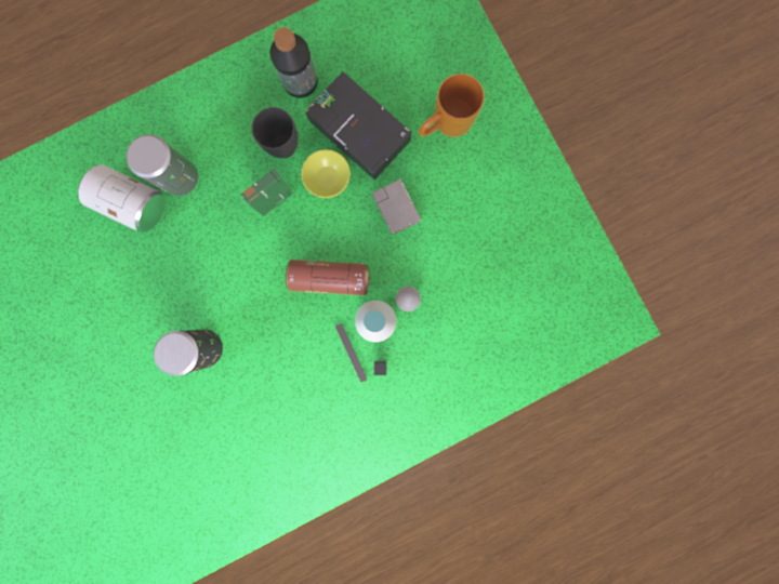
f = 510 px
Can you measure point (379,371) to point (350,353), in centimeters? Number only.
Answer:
7
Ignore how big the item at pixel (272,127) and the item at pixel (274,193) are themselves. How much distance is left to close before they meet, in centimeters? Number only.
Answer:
4
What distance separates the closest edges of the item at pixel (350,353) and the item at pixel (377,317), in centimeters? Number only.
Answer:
3
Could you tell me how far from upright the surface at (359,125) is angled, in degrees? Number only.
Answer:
90
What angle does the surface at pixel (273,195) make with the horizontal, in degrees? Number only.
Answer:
90
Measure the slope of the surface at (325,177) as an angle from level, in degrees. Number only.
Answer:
0
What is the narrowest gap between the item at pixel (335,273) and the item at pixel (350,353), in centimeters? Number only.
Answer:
5
